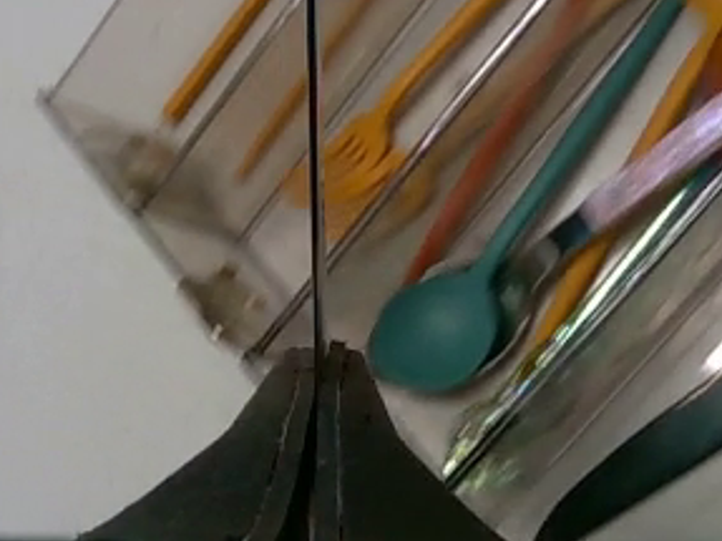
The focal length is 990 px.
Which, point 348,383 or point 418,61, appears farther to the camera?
point 418,61

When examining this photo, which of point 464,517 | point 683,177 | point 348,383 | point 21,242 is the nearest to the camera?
point 464,517

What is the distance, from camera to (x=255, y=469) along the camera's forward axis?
96mm

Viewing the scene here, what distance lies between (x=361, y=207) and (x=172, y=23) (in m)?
0.123

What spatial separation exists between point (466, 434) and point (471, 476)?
4.8 cm

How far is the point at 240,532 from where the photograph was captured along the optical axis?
0.080m

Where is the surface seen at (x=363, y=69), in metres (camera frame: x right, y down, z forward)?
(0.001, -0.081, 0.398)

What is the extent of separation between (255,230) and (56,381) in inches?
5.13

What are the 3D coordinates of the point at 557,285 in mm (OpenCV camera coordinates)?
(67, 5, 338)

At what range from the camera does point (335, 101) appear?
40.3cm

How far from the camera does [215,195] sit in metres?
0.426

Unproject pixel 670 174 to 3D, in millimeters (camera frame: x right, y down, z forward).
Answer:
(97, -30, 308)

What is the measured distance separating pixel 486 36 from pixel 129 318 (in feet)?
0.663

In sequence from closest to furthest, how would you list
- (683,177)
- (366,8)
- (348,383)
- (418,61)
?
1. (348,383)
2. (683,177)
3. (418,61)
4. (366,8)

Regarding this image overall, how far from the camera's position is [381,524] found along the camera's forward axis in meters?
0.082

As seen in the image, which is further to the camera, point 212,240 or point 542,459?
point 212,240

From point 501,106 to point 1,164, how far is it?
0.935ft

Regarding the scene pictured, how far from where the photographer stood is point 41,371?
1.543 feet

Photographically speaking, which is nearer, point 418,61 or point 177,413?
point 418,61

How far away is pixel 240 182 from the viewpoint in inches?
16.59

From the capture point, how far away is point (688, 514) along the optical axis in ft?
1.005

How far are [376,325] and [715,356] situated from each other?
115 mm

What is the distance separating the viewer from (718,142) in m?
0.299
